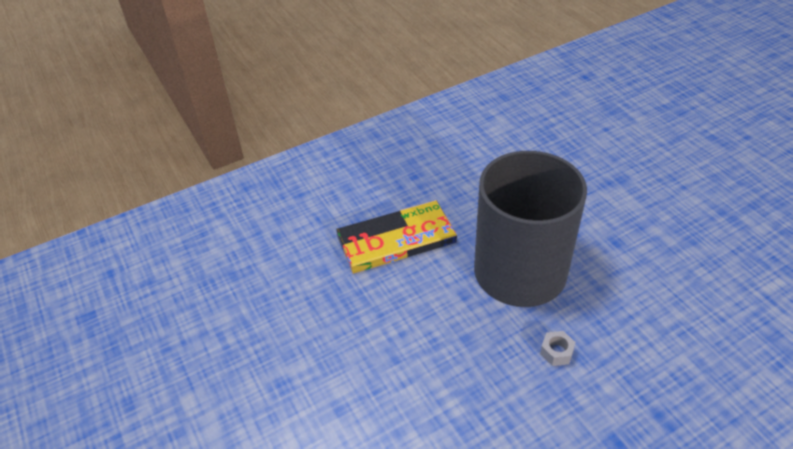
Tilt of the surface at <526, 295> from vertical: 0°
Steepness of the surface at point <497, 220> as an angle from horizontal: 90°
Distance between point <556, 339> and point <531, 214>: 8.1 centimeters
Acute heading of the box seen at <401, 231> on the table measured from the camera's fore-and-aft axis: 72°
